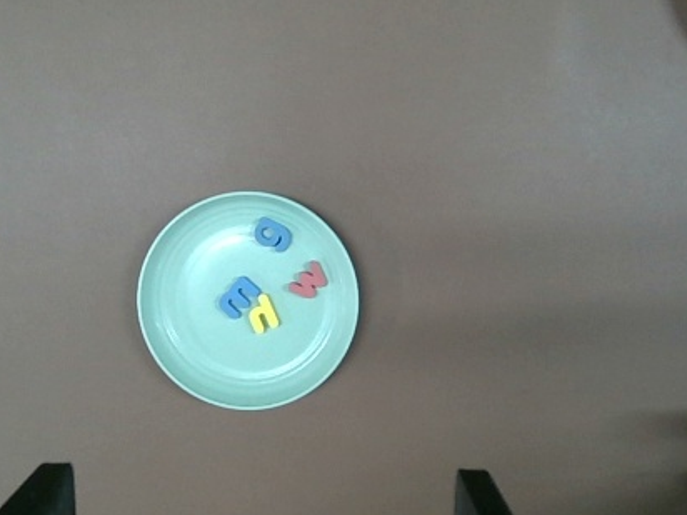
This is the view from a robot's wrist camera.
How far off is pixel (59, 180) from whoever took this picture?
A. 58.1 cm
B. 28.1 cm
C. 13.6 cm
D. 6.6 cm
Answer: A
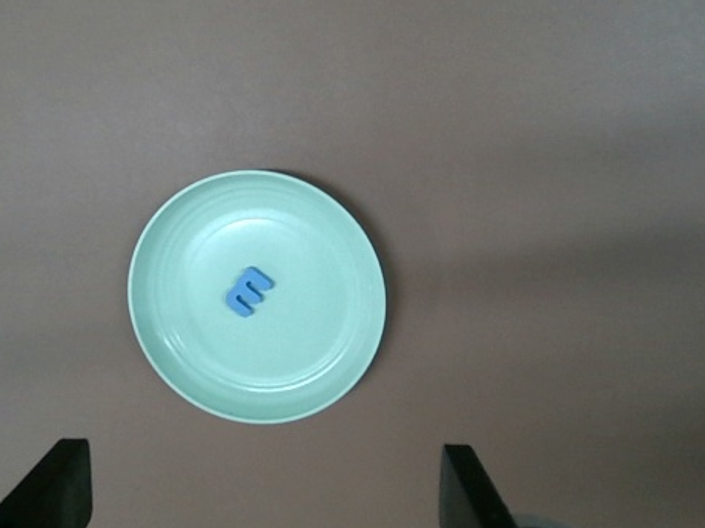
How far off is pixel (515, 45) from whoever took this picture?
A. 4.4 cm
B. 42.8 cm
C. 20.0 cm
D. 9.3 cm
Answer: B
